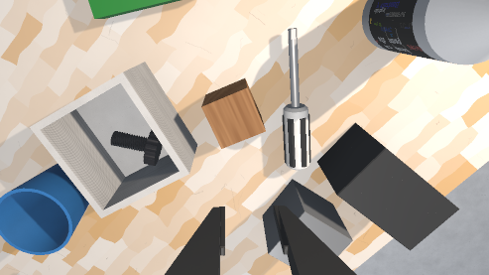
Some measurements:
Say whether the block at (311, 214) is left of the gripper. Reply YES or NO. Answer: NO
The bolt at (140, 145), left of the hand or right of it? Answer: left
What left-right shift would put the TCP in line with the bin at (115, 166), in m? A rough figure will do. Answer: 0.14 m left
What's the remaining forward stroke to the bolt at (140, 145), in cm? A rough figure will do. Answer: 15 cm
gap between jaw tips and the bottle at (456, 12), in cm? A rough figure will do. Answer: 17 cm
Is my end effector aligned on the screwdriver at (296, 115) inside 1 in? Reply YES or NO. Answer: NO
